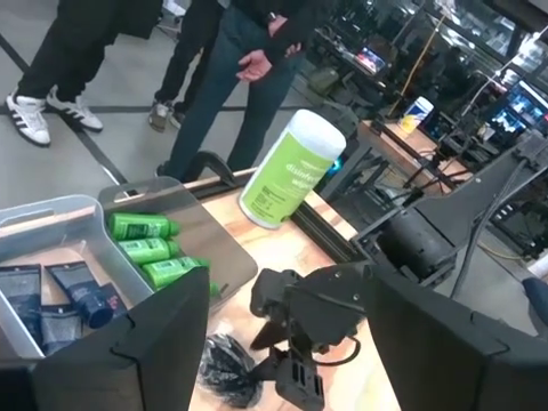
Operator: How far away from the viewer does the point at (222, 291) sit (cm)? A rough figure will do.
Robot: Roughly 50 centimeters.
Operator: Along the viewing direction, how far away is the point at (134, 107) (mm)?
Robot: The depth is 2470 millimeters.
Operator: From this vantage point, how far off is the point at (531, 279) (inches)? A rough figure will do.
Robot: It's 106 inches away.
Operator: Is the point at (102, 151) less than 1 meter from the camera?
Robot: Nope
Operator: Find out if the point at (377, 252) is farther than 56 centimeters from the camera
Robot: Nope
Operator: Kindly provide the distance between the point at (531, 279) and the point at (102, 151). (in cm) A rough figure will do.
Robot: That's roughly 296 centimeters.
